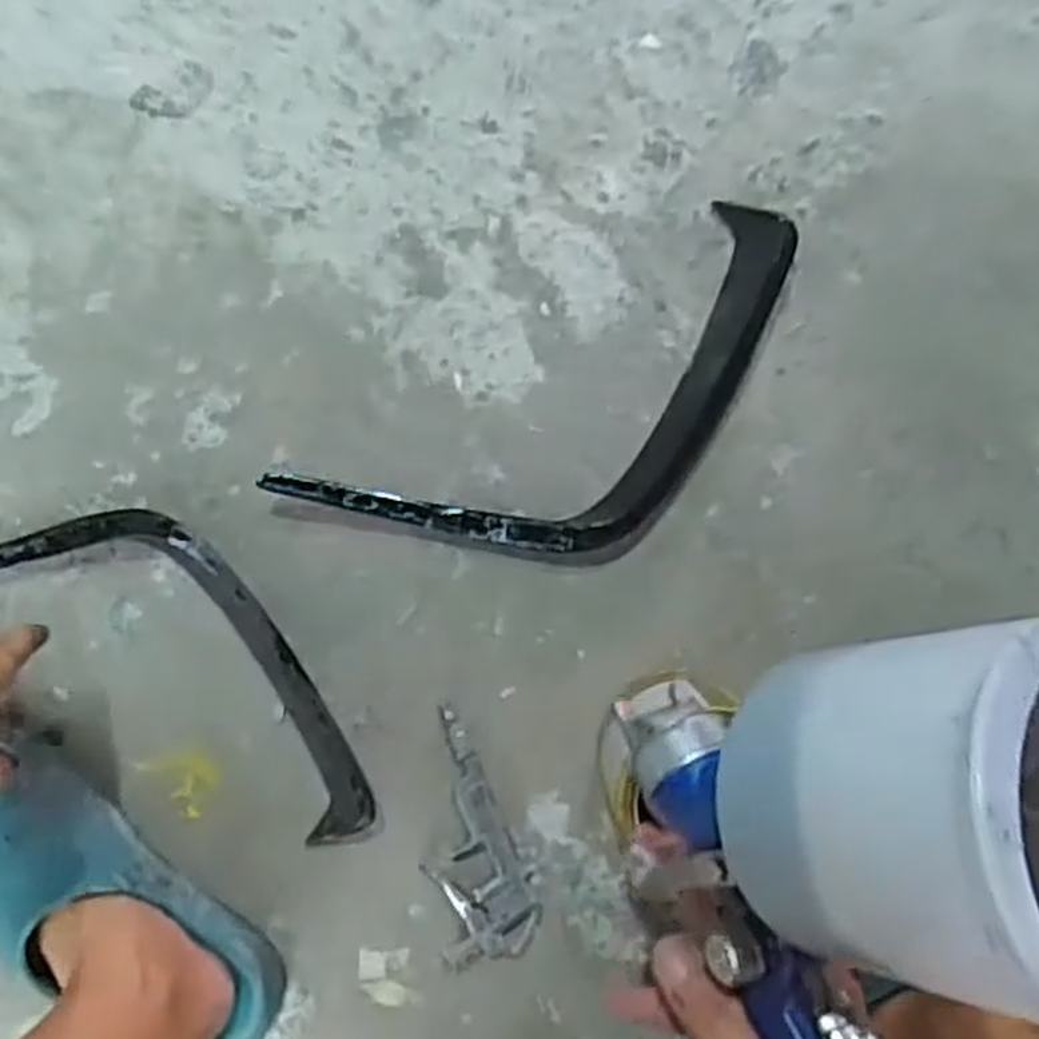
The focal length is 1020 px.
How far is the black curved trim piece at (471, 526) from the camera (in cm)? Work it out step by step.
Opposite edges: (319, 506), (793, 221)
True span ≈ 35.4 cm
Span in the image = √((793 − 319)² + (506 − 221)²) = 553 px
Depth = focal length × true span / span in the image = 1020 × 35.4 / 553 = 65.3 cm
